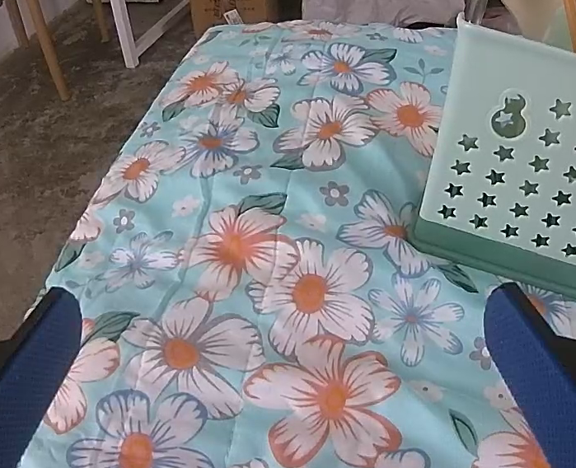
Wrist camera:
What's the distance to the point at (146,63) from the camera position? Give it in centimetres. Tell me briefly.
Close to 138.2 cm.

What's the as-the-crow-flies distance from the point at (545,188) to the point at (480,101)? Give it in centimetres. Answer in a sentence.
That's roughly 5.8 cm.

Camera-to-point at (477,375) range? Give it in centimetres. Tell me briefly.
Close to 23.5 cm.

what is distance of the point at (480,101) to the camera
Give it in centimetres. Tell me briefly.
Estimated at 21.0 cm.

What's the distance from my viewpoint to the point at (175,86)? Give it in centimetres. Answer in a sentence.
It's roughly 43.4 cm from the lens.

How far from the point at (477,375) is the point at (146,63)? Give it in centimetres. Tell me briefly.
Around 137.6 cm.

